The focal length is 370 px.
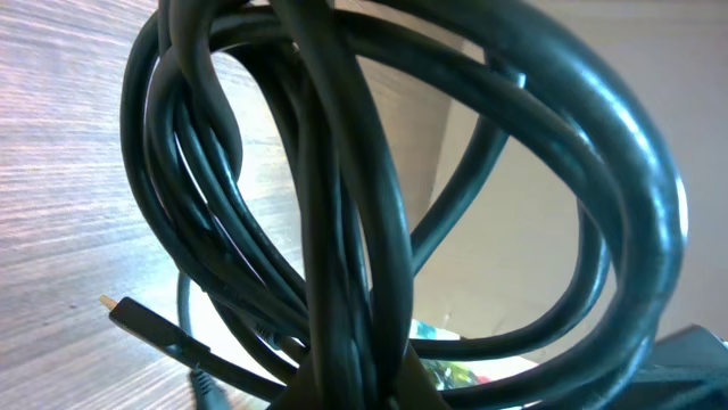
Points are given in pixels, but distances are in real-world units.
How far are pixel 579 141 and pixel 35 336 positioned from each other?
292mm

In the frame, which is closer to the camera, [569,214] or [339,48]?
[339,48]

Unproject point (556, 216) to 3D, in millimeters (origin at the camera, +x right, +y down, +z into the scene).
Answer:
(414, 23, 791)

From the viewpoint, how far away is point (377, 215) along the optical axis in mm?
65

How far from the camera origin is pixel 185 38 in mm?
85

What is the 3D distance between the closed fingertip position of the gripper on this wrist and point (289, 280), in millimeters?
37

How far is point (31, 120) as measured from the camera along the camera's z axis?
189 millimetres

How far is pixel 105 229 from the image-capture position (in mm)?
236

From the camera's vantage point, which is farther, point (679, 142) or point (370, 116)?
point (679, 142)

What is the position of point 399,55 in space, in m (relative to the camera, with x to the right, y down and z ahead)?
(0.006, -0.027, 0.065)

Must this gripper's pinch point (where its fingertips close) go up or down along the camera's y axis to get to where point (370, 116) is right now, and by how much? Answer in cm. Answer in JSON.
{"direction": "up", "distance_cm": 4.9}

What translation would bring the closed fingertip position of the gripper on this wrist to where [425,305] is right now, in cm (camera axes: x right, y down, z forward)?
(16.2, 22.7, 87.3)

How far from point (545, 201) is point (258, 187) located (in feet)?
2.17

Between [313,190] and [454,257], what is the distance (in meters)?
0.88

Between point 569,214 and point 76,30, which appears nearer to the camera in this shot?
point 76,30

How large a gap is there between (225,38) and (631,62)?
2.782 ft

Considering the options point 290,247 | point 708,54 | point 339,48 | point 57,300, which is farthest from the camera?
point 708,54

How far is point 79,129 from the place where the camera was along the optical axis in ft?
0.68

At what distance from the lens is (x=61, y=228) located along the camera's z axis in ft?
0.70

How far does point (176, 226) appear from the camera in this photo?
117 millimetres

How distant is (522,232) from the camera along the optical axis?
82.9 cm

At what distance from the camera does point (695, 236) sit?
68.9 cm

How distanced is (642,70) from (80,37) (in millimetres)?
852

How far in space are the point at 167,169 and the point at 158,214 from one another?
1.8cm

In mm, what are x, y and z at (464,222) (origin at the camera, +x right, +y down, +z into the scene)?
(240, 39, 887)

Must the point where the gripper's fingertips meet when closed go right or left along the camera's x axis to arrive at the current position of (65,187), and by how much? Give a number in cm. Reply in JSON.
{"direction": "left", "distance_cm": 17.2}

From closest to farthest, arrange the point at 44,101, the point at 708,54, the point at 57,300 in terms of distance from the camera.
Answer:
the point at 44,101 → the point at 57,300 → the point at 708,54
